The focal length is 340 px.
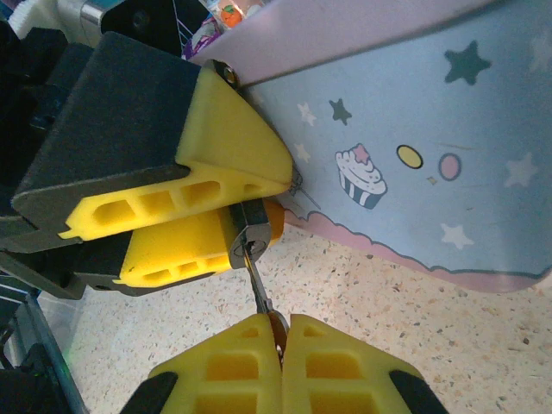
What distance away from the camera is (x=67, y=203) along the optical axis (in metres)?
0.08

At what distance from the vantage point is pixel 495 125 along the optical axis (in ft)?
0.17

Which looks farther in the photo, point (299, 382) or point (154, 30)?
point (154, 30)

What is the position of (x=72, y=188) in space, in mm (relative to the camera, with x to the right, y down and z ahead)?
(-45, -5, 73)

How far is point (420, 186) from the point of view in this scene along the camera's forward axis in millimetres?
69

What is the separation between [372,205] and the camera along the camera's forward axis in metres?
0.09

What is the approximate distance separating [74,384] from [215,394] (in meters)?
0.36

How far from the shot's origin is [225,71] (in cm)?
10.0

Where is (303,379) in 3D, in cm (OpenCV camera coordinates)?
(0.5, 3.1, 6.1)

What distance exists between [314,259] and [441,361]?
3.52 inches

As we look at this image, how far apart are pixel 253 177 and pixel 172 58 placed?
40 millimetres

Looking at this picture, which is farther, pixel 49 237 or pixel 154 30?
pixel 154 30

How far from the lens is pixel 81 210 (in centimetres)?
7.9

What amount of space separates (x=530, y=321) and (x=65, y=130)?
0.16 meters

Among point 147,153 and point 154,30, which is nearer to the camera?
point 147,153

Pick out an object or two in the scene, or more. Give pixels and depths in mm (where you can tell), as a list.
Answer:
- padlock (248, 239): 109 mm
- key (257, 289)
- worktop (414, 318): 153 mm

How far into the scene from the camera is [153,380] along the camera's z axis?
0.202 ft

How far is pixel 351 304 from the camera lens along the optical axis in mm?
177
